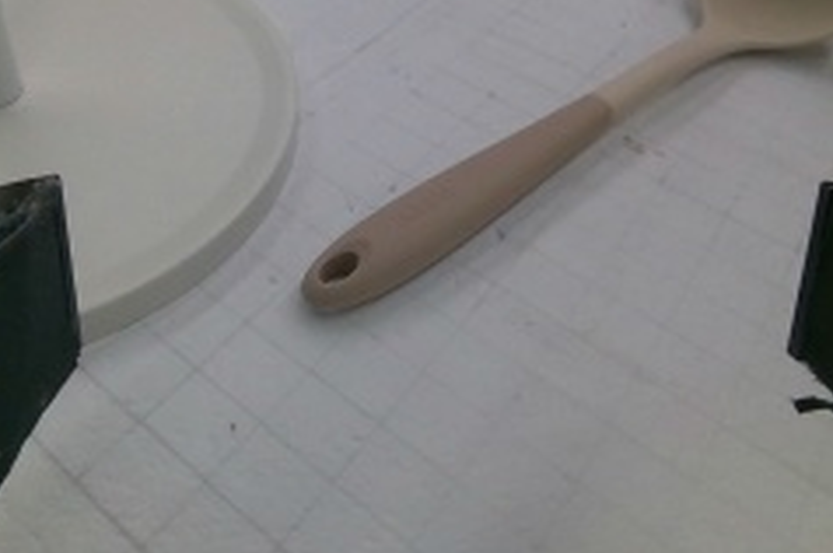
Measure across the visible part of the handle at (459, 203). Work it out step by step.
Physical span ~ 2.0 cm
Edge pixels: (442, 177), (477, 229)
Span in pixels = sqrt((477 - 442)**2 + (229 - 177)**2) = 63 px
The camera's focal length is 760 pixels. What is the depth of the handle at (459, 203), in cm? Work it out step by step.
Depth = focal length * physical span / span in pixels = 760 * 2.0 / 63 = 24.1 cm
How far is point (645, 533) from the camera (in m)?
0.182
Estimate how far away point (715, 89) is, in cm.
31.7
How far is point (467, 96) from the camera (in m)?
0.301
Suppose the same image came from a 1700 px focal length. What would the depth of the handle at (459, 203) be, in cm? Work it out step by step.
Depth = focal length * physical span / span in pixels = 1700 * 2.0 / 63 = 54.0 cm
